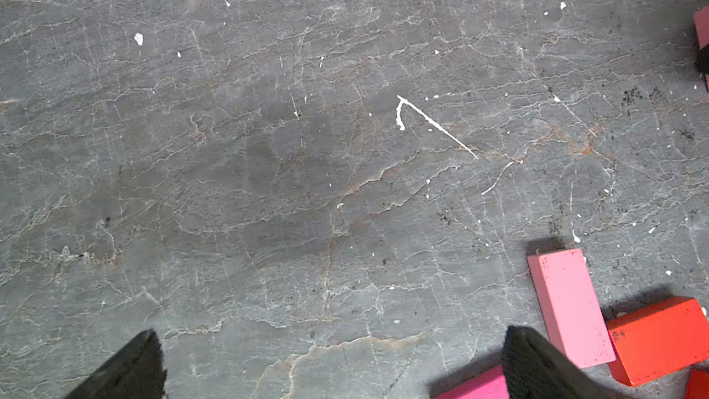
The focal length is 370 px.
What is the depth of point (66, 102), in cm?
26.4
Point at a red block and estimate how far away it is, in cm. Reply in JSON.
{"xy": [664, 337], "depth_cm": 21.2}
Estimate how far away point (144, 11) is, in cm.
28.5
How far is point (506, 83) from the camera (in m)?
0.270
